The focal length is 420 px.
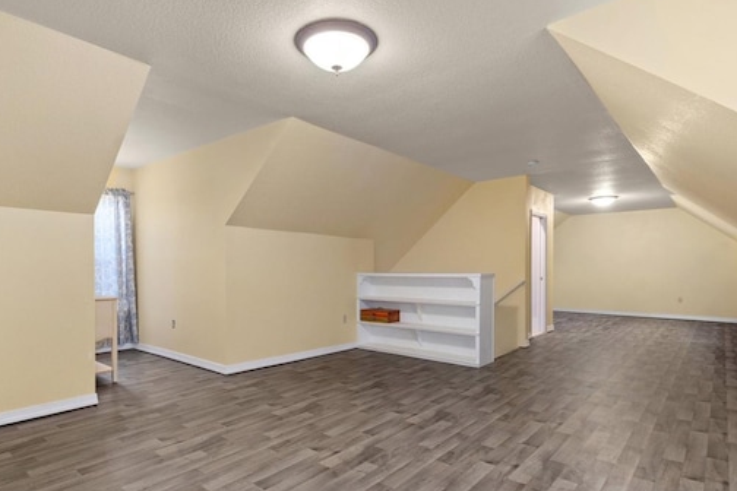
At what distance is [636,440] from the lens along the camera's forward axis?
2.84m

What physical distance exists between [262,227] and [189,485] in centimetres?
312

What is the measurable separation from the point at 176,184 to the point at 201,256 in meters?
1.05

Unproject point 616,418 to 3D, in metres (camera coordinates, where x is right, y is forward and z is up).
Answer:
(1.96, 3.26, -1.37)

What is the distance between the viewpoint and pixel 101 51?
268 centimetres

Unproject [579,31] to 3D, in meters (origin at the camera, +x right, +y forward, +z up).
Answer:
(1.13, 2.32, 1.14)

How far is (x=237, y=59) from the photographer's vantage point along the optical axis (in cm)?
277

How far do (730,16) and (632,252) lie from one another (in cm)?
924

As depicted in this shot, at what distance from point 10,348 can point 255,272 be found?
226 centimetres

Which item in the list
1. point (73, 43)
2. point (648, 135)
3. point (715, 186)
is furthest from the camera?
point (715, 186)

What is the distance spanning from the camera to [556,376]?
178 inches

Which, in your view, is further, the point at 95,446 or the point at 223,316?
the point at 223,316

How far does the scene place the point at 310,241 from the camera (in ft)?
18.1

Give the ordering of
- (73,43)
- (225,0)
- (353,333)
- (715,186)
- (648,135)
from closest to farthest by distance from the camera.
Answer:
(225,0), (73,43), (648,135), (715,186), (353,333)

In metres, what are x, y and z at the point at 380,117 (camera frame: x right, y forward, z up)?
(0.11, 3.82, 1.13)

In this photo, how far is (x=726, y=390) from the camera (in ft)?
13.1

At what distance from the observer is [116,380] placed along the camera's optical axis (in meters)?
4.25

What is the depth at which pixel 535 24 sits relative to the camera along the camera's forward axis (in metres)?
2.37

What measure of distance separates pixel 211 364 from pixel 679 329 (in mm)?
8184

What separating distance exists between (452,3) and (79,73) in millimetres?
2335

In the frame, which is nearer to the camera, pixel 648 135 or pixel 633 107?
pixel 633 107

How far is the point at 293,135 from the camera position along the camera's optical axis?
4008mm

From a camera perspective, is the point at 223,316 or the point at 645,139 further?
the point at 223,316
